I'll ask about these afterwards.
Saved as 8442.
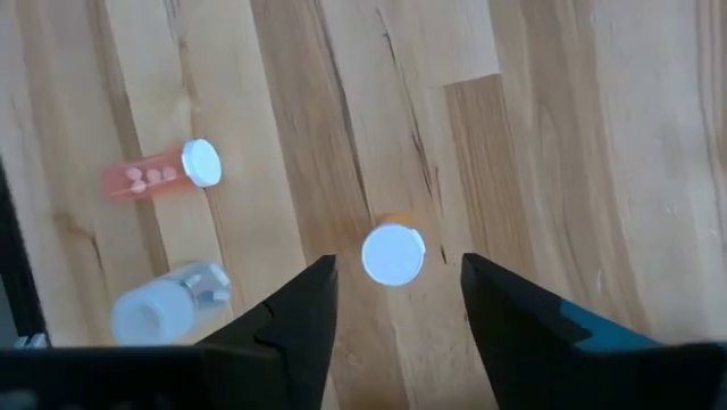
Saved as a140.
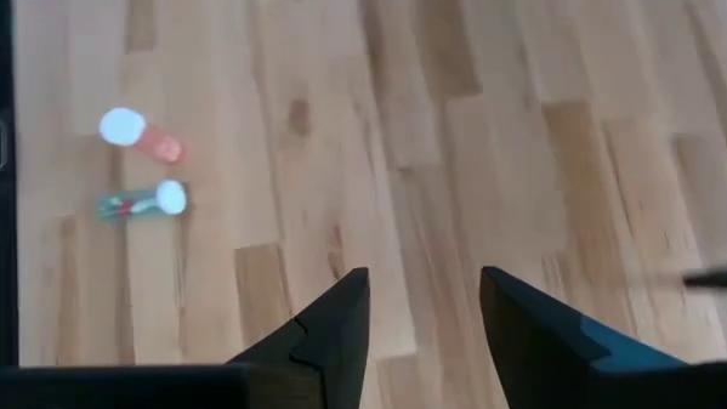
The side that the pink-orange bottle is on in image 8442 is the left.
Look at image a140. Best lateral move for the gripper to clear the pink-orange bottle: right.
